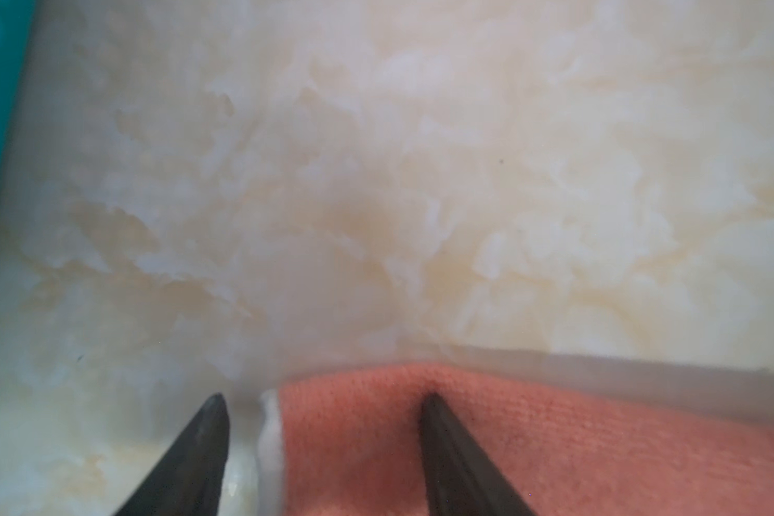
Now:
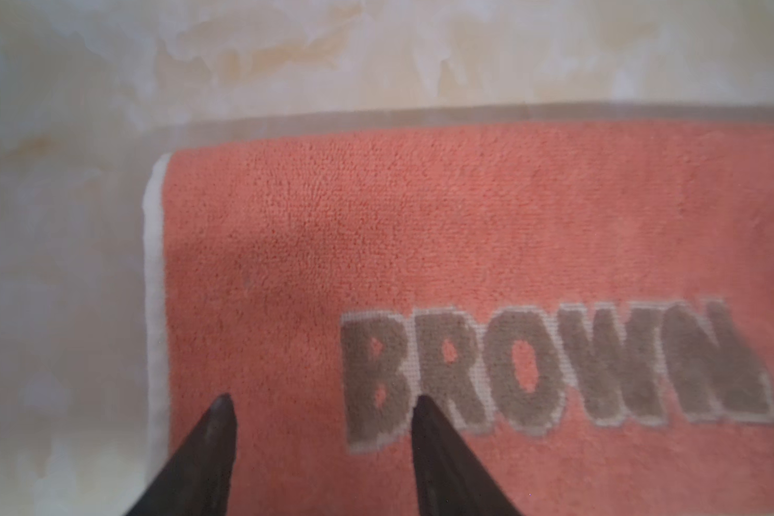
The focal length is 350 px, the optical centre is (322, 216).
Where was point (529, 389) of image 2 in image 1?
out of view
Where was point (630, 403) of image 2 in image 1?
out of view
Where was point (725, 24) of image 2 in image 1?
out of view
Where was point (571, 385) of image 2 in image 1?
out of view
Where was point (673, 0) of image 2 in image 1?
out of view
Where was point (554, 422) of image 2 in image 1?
out of view
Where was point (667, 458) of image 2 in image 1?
out of view
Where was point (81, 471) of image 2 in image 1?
out of view
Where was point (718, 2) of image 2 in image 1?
out of view
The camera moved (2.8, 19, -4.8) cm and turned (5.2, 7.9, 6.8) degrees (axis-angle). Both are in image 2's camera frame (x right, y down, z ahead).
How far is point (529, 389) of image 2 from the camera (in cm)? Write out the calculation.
Match in image 1: out of view, so can't triangulate
Depth ≈ 11.6 cm
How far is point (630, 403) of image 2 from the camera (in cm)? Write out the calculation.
Match in image 1: out of view, so can't triangulate
Depth ≈ 11.8 cm
